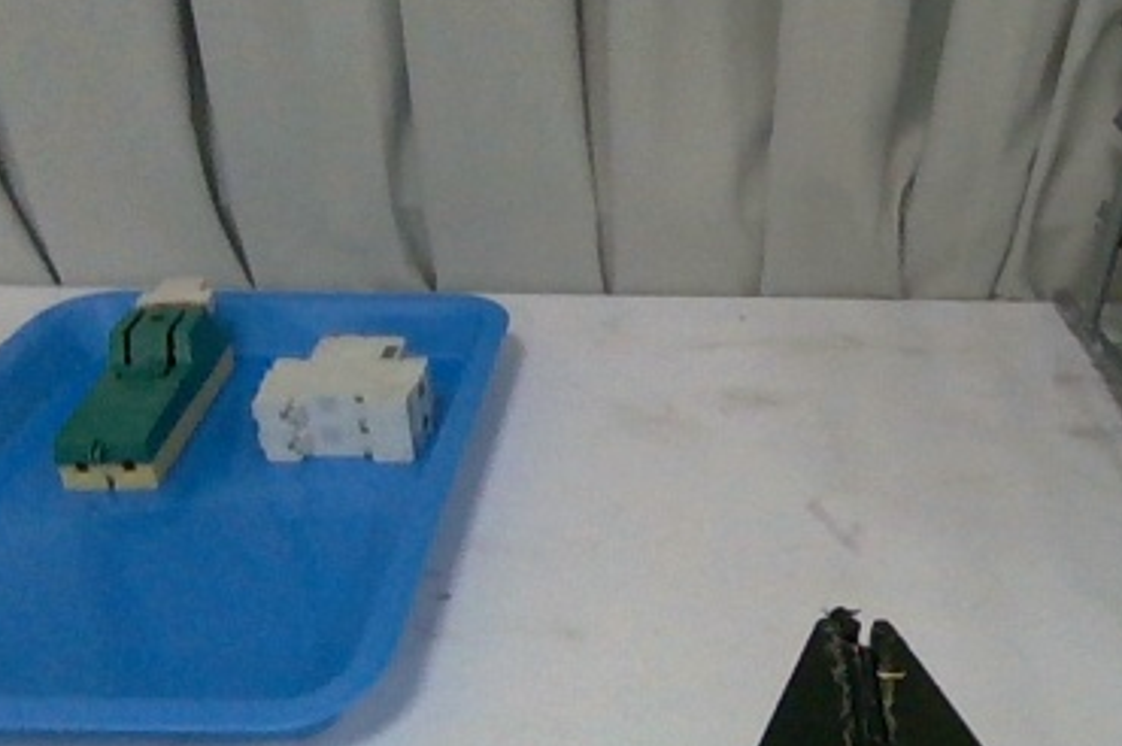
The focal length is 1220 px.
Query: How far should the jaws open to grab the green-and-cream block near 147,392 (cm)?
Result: Somewhere near 5.5 cm.
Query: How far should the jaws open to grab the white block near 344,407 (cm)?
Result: Somewhere near 8.1 cm.
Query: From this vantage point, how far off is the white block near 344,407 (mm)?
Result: Looks like 572 mm.
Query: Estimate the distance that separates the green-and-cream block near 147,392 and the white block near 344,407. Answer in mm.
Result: ~102 mm
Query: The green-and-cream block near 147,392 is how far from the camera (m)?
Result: 0.585 m from the camera.
